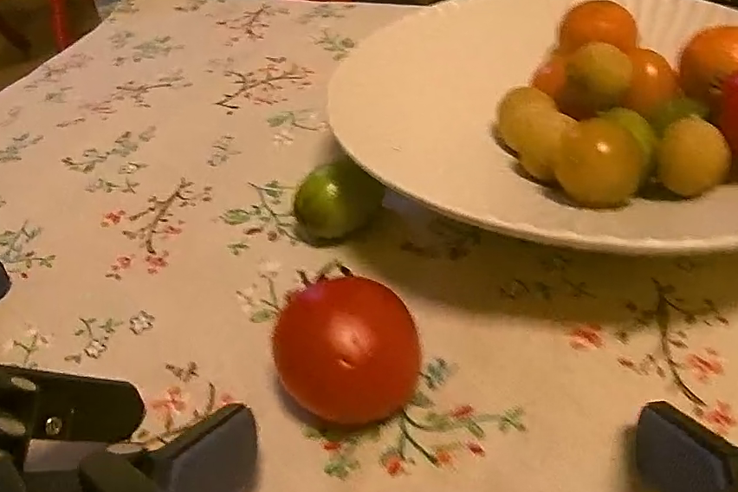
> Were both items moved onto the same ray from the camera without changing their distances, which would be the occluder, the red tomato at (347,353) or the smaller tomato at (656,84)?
The red tomato
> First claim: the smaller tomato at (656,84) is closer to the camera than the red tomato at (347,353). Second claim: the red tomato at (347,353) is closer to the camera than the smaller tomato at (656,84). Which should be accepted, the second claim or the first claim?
The second claim
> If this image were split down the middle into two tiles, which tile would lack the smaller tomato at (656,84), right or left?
Left
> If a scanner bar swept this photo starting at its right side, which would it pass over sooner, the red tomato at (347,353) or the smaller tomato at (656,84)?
The smaller tomato
